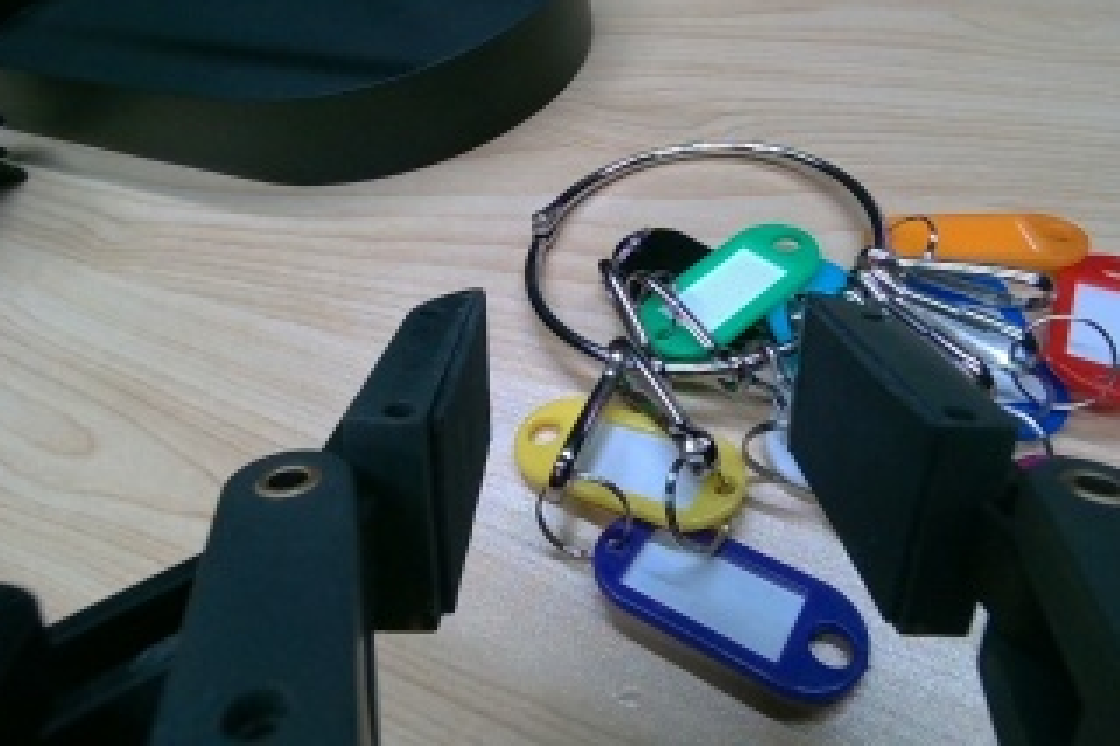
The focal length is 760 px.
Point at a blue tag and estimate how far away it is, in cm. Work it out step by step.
Pixel: (726, 600)
Edge pixels: (604, 540), (864, 670)
Apparent span = sqrt((864 - 604)^2 + (670 - 540)^2) = 291 px
Real span: about 4.7 cm
Depth = focal length * real span / apparent span = 760 * 4.7 / 291 = 12.3 cm
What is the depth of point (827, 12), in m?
0.261
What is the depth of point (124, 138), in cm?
25.3
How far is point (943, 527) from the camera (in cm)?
7.3
